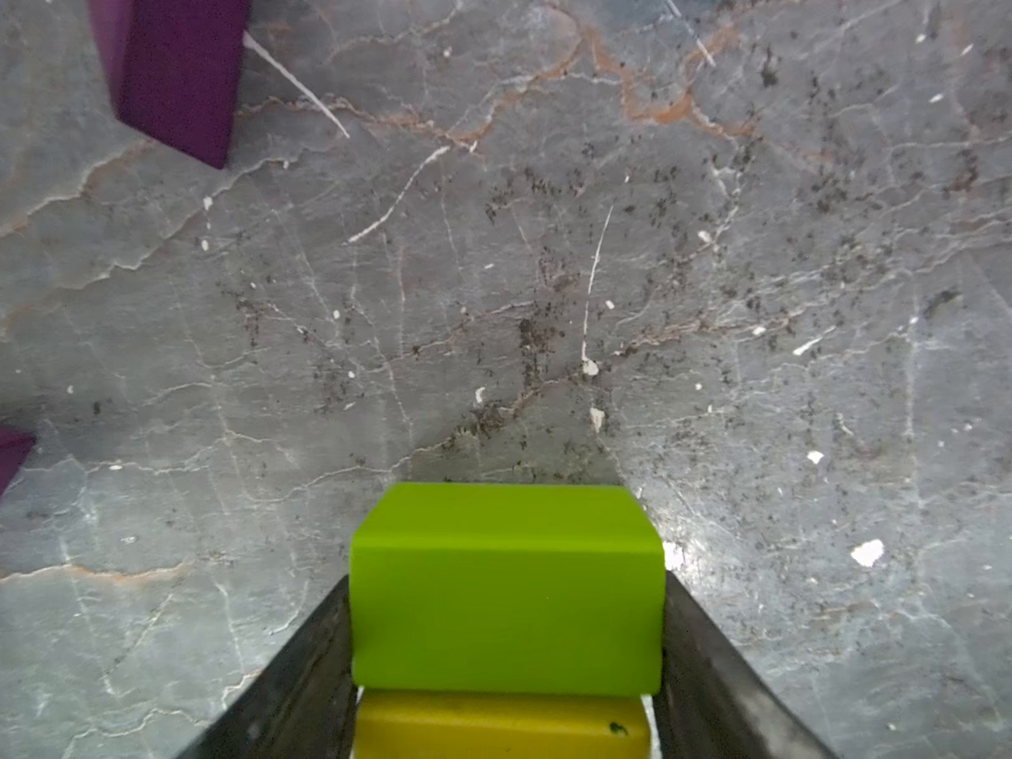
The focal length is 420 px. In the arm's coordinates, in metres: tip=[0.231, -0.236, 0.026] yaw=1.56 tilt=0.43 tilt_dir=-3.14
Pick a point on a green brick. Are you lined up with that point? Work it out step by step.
Green brick: pixel (506, 590)
Where the gripper would land: (506, 602)
Error right in the picture ≈ 0.000 m
Error up in the picture ≈ 0.012 m
Picture right, in the arm's axes = (cos(yaw), sin(yaw)) = (cos(1.56), sin(1.56)) = (0.011, 1.000)
Picture up, in the arm's axes = (-sin(yaw), cos(yaw)) = (-1.000, 0.011)
Move = error right × picture right + error up × picture up = 0.000 × (0.011, 1.000) + 0.012 × (-1.000, 0.011) = (-0.012, 0.000) m
Goal = tip + move = (0.231, -0.236) + (-0.012, 0.000) = (0.219, -0.236) m
Length of the move = √((-0.012)² + 0.000²) = 0.012 m
Lined up (within 0.02 m)? 0.012 < 0.02, so yes
